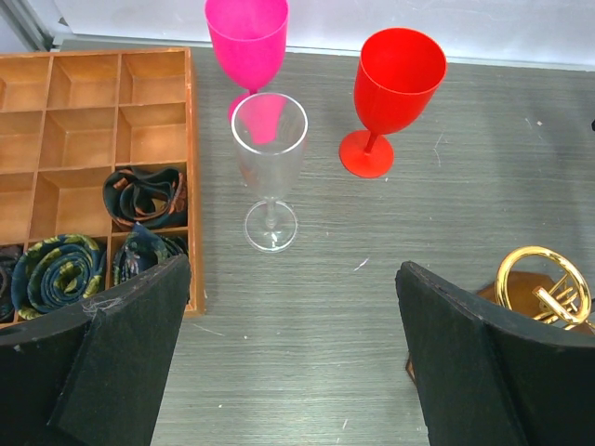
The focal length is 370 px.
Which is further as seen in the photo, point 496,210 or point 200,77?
point 200,77

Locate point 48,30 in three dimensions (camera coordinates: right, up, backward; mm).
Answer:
(-377, 294, -545)

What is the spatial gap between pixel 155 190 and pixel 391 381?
334 millimetres

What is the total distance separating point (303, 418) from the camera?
0.378 m

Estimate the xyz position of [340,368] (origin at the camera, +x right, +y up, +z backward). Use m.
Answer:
(0.047, -0.158, -0.398)

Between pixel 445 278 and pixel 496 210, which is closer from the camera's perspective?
pixel 445 278

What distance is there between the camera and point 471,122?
0.527 metres

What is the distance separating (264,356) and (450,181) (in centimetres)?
32.9

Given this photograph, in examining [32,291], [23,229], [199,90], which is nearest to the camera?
[32,291]

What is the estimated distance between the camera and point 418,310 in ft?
0.406

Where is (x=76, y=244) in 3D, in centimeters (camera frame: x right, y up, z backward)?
(-23.1, -2.1, -37.6)

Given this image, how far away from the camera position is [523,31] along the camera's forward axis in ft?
1.773

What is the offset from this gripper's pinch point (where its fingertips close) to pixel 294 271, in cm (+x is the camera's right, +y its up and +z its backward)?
(-0.2, -3.9, -28.3)

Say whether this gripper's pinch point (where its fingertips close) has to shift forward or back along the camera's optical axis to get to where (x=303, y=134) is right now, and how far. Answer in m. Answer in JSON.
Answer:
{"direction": "forward", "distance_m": 0.102}

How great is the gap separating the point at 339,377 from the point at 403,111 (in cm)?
28.5

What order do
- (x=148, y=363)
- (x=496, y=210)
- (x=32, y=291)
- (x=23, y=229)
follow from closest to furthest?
(x=148, y=363), (x=32, y=291), (x=23, y=229), (x=496, y=210)

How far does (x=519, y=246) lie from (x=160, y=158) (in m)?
0.476

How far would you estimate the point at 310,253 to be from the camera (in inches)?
17.40

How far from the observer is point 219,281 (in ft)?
1.388

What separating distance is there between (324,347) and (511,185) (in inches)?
13.23

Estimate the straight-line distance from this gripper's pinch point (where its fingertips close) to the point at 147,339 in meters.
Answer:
0.062

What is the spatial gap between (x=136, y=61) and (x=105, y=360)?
503 mm

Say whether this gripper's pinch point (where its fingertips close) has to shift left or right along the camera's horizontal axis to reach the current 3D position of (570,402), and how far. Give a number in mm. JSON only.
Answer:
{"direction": "right", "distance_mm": 46}

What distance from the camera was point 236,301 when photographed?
41.6 centimetres

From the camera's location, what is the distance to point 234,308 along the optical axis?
1.357ft

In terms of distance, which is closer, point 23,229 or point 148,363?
point 148,363

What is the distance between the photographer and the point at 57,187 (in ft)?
1.434
